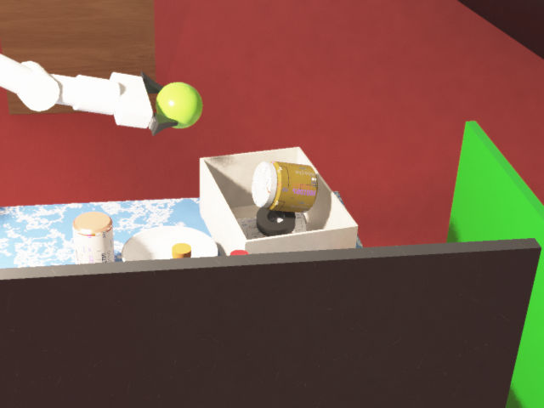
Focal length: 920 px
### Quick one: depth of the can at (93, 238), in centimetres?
roughly 151cm

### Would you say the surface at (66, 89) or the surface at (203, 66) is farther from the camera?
the surface at (203, 66)

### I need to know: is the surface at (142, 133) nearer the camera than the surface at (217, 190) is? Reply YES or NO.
NO

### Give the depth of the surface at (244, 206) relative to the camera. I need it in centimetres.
roughly 182cm

